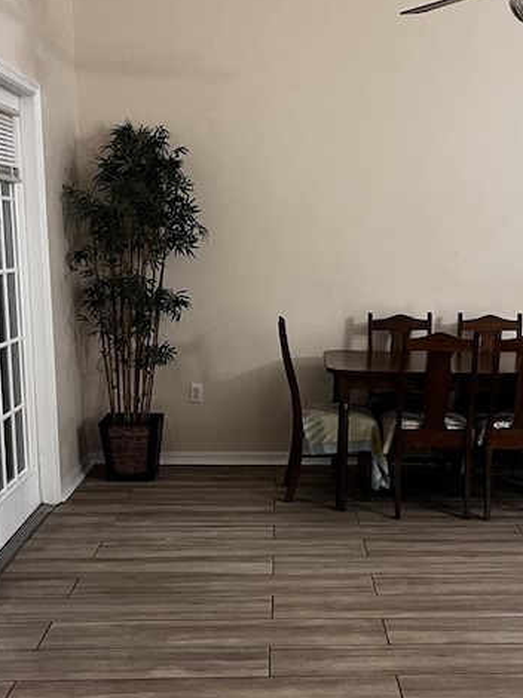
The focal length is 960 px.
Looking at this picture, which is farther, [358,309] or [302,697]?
[358,309]

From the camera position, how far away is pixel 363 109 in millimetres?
5811

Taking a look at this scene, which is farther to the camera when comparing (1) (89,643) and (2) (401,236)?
(2) (401,236)

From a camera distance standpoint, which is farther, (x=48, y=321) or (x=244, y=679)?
(x=48, y=321)

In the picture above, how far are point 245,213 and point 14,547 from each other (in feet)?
8.21

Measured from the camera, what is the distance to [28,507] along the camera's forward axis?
15.9 ft

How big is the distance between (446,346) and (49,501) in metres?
2.21

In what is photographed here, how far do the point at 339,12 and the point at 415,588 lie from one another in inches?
138

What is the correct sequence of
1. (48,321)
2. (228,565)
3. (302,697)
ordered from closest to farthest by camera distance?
(302,697), (228,565), (48,321)

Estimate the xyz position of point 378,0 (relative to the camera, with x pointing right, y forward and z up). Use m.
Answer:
(0.68, 5.75, 2.00)

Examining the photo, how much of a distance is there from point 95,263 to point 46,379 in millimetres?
950

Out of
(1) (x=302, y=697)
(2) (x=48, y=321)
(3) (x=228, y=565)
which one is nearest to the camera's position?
(1) (x=302, y=697)

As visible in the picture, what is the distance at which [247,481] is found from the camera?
18.4 ft

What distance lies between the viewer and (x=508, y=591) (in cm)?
379

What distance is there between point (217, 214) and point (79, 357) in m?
1.18

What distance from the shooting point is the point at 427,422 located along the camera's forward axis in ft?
15.8

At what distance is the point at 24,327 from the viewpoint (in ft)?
16.2

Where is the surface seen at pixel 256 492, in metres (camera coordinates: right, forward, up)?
(-0.03, 5.37, -0.80)

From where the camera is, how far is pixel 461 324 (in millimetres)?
5679

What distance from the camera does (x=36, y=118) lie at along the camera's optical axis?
4.98m

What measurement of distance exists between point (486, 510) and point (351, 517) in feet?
2.27

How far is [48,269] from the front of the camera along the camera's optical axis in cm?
509

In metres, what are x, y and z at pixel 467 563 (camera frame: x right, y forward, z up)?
(0.91, 4.14, -0.95)
